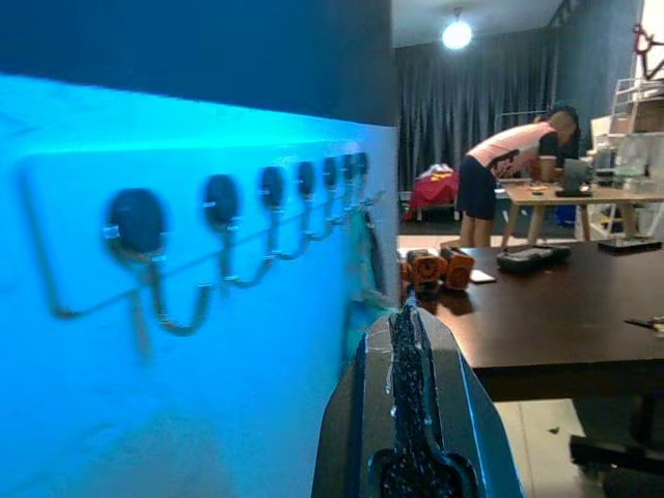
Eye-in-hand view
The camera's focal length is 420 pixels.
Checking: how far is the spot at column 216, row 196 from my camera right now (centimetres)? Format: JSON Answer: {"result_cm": 15.5}
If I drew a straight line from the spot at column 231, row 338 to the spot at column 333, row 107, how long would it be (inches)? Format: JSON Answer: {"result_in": 7.5}
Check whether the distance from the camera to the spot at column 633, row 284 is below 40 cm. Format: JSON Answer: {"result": false}
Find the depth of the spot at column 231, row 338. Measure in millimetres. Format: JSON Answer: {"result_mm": 170}
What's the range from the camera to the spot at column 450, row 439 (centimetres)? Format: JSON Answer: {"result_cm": 7.0}
